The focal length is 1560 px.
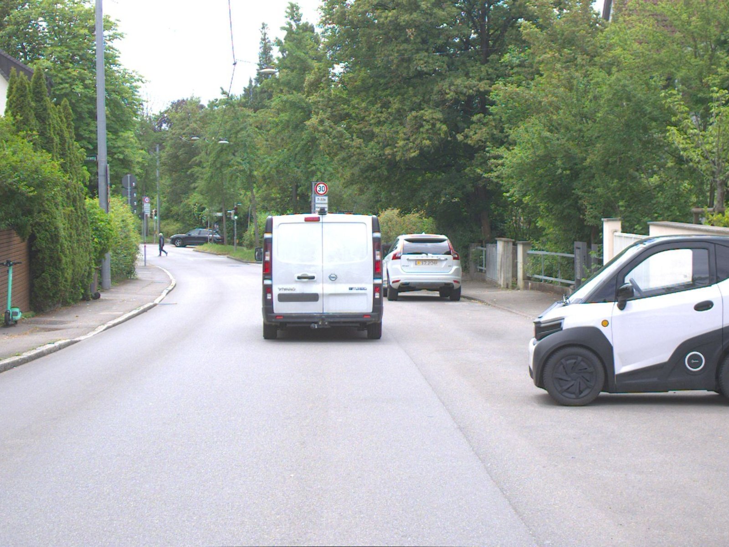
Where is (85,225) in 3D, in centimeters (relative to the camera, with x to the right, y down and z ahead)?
(-650, -111, 3624)

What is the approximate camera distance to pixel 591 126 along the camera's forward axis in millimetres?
34795

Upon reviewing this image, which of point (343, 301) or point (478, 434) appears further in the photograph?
point (343, 301)

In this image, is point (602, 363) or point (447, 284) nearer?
point (602, 363)

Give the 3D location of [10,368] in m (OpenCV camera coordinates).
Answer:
(-4.28, 1.14, 18.82)

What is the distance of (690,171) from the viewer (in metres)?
33.3

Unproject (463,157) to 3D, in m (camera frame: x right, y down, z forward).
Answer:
(3.33, -3.89, 52.48)

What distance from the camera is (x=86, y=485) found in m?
9.85

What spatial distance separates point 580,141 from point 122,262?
17802mm

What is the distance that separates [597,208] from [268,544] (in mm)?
30189

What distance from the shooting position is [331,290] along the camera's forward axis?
2297cm

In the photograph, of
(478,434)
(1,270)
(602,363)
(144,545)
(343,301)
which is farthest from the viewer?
(1,270)

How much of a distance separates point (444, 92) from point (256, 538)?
140 ft

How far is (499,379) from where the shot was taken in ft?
56.7

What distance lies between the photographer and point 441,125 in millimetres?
48260

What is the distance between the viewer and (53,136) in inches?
1205

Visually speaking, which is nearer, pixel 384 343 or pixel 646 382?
pixel 646 382

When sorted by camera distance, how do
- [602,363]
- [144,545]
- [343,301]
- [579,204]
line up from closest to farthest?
[144,545], [602,363], [343,301], [579,204]

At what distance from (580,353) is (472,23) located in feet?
144

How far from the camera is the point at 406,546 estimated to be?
26.1ft

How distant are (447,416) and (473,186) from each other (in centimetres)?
3709

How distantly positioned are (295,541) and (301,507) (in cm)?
104

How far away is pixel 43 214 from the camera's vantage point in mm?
30444
